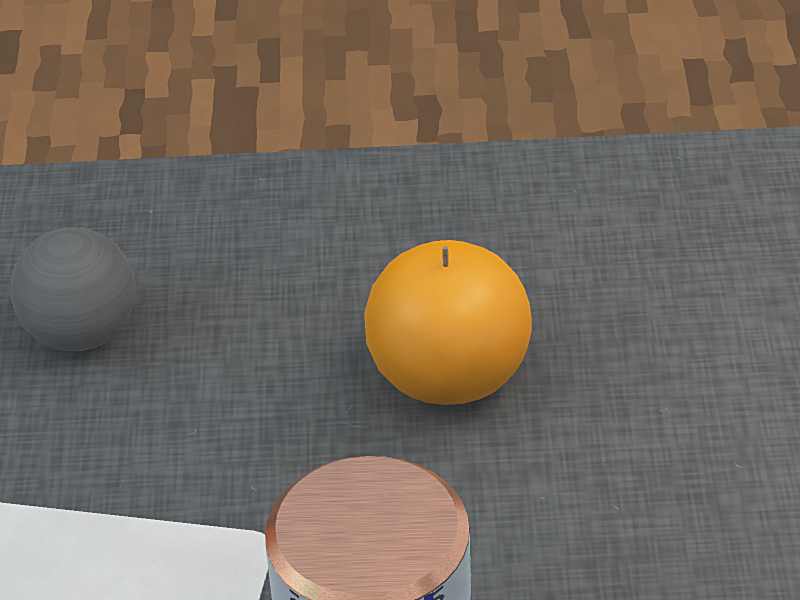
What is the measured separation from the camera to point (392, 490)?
83.3 cm

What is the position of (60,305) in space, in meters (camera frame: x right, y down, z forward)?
(-0.151, 0.002, 1.015)

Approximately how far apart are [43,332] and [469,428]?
19.7 centimetres

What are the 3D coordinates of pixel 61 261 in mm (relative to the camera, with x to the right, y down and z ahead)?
(-151, -17, 1017)

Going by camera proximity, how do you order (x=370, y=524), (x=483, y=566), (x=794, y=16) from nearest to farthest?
1. (x=370, y=524)
2. (x=483, y=566)
3. (x=794, y=16)

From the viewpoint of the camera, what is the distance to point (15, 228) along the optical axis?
1119 millimetres

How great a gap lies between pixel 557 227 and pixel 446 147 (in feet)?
0.27

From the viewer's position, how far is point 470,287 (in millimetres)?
977

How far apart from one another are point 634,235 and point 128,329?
0.25m

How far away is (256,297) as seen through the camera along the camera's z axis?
1075 mm

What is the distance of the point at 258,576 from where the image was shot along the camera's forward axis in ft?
3.11

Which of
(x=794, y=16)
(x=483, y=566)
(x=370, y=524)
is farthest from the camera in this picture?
(x=794, y=16)

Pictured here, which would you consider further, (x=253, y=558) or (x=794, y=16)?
(x=794, y=16)

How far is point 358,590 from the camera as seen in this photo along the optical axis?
79.9 centimetres

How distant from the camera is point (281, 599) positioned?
820 mm

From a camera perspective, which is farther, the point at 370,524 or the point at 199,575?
the point at 199,575

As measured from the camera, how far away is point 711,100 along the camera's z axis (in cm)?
262.6

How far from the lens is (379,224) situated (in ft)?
3.64

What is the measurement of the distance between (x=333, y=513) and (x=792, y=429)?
262 mm

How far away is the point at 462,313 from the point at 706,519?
0.443 ft

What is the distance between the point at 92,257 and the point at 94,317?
2.7cm

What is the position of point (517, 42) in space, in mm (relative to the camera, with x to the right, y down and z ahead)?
(141, -308, 2723)
